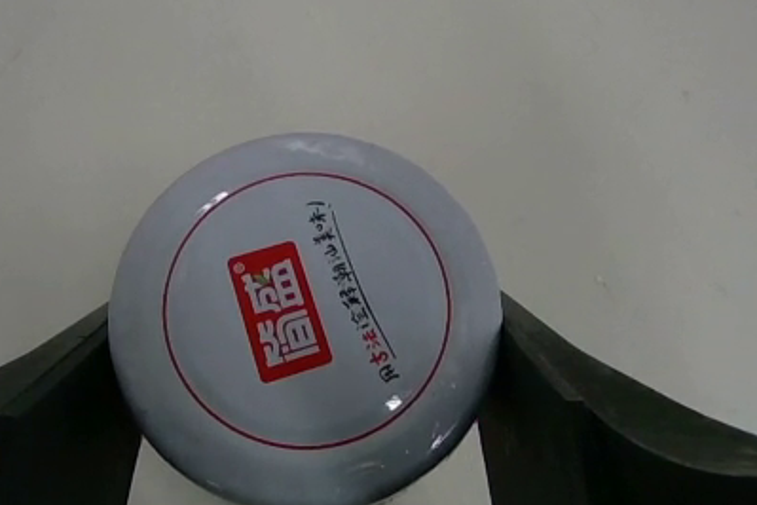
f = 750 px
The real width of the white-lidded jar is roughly 5.8 cm.
